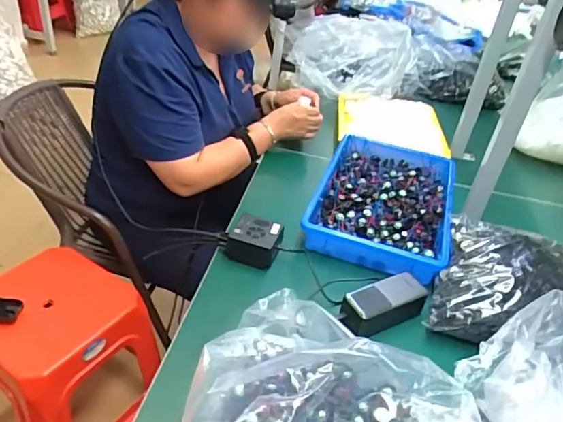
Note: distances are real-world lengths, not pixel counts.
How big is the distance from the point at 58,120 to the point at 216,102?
0.58 meters

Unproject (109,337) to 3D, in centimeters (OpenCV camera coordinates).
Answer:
(-35.6, 26.3, 101.4)

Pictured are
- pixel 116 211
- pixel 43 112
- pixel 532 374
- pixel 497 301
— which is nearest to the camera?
pixel 532 374

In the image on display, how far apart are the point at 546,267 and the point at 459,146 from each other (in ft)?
1.85

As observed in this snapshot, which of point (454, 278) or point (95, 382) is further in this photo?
point (95, 382)

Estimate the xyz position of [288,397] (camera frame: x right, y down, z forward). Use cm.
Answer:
(0.7, 17.3, 45.2)

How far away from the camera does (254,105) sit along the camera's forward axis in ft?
4.40

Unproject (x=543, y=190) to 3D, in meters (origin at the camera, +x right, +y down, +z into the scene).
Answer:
(0.622, -0.048, 1.159)

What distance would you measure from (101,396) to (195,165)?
858 millimetres

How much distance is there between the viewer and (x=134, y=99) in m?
1.00

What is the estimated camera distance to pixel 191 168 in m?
1.03

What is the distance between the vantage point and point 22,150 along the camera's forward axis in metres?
1.25

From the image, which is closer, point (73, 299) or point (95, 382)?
point (73, 299)

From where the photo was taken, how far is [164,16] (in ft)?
3.31

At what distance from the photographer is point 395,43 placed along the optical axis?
1.42 meters

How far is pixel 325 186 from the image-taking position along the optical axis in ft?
3.13

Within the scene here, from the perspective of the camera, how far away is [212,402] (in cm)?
53.0

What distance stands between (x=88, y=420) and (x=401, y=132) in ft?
4.09

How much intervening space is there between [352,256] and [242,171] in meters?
0.37

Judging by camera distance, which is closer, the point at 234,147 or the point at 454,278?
the point at 454,278

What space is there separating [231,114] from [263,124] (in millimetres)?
106

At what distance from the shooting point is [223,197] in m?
1.09

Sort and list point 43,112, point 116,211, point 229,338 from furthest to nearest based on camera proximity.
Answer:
point 43,112
point 116,211
point 229,338
